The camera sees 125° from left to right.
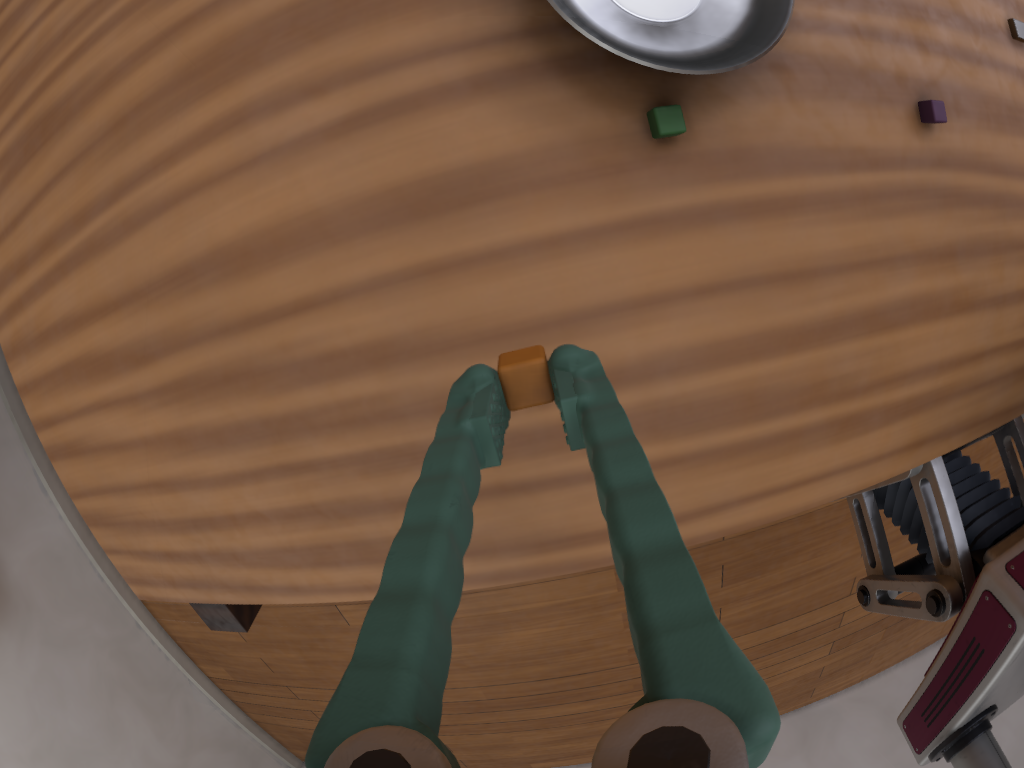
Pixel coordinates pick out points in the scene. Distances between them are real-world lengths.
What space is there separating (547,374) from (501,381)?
0.02 metres

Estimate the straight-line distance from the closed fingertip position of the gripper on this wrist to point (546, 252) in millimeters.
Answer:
137

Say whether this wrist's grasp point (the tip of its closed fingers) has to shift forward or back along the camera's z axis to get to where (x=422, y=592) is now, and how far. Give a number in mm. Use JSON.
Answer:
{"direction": "back", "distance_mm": 95}

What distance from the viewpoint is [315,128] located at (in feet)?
0.82

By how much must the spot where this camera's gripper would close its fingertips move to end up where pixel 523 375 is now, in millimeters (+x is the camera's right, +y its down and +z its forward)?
(-2, -5, -9)

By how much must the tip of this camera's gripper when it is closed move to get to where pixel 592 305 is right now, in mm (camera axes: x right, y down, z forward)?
(45, -52, 120)

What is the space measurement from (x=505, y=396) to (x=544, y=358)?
2.0 centimetres

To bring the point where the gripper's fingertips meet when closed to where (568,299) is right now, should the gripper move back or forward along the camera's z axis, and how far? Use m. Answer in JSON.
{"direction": "forward", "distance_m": 0.119}

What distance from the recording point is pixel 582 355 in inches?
6.28

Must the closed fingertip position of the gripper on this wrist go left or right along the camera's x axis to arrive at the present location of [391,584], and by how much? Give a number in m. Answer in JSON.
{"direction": "left", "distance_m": 0.029}

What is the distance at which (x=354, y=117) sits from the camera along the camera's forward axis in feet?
0.82

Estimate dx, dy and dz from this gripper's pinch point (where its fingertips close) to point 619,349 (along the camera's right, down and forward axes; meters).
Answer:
(0.065, -0.024, 0.131)

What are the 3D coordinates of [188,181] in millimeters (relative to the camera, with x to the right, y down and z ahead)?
(-233, -146, 260)

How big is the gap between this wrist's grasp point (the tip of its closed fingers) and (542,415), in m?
0.15

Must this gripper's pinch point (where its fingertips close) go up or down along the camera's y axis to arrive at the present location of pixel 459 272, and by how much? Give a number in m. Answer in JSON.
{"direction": "up", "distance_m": 0.072}

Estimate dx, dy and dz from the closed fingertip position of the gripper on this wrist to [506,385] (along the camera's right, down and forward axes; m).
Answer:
(-0.008, -0.001, -0.007)

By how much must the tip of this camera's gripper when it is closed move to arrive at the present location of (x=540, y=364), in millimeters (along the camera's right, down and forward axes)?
(4, -8, -10)

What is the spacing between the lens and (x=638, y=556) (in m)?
0.07

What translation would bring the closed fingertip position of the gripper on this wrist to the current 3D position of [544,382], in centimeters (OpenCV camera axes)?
(0.5, -0.2, -0.8)

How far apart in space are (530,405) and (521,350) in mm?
22
